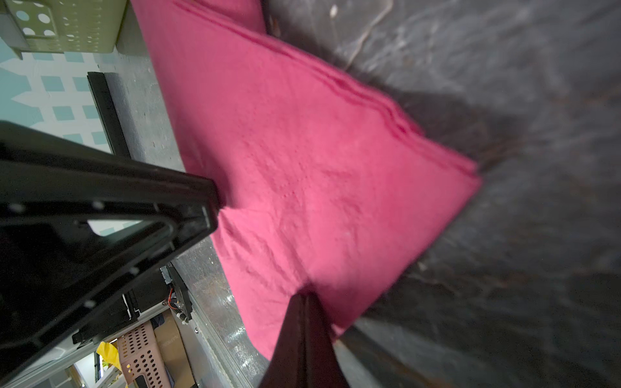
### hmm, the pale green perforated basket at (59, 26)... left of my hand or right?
left

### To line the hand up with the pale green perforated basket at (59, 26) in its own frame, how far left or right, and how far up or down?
left 21.0 centimetres, up 11.9 centimetres

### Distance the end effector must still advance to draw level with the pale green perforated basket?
16.5 centimetres

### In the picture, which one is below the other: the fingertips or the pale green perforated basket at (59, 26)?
the fingertips

